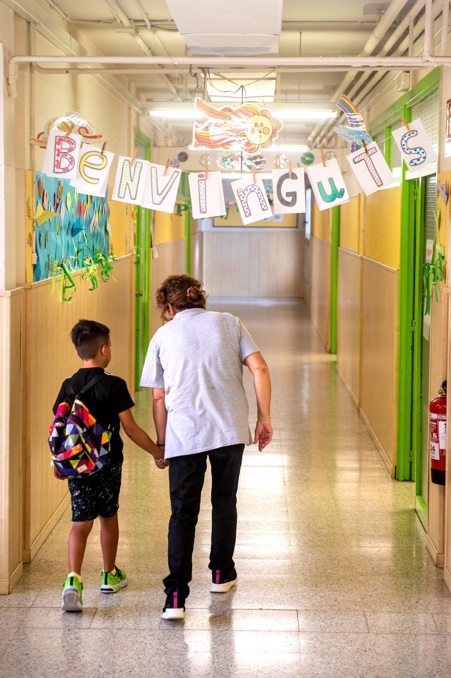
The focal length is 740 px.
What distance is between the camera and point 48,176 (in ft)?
12.8

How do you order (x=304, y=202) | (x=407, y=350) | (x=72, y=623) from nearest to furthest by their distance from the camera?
(x=72, y=623) → (x=304, y=202) → (x=407, y=350)

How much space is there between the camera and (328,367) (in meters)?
9.52

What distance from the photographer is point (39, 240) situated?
3982 mm

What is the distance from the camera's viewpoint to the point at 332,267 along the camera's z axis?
34.7 ft

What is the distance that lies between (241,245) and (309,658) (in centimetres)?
1575

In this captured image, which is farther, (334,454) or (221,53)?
(334,454)

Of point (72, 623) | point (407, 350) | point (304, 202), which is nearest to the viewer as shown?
point (72, 623)

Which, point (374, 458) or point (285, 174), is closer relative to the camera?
point (285, 174)

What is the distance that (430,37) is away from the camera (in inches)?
139

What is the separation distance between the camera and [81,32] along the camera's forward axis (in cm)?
552

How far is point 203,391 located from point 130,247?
4.34 metres

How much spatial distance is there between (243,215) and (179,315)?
3.20ft

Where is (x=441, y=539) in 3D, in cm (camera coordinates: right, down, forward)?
(113, 104, 387)

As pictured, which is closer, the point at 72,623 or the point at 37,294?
the point at 72,623

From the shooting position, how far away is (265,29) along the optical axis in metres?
3.41

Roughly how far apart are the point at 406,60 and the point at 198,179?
1207mm

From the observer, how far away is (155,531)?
14.0 feet

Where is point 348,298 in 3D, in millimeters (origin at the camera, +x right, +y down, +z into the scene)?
(1400, -460, 8445)

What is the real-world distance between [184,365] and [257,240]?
15269 mm

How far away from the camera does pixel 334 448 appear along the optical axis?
6012 mm

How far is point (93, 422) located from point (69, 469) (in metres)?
0.22

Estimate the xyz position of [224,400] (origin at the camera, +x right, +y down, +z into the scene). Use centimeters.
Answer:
(0, 27, 322)
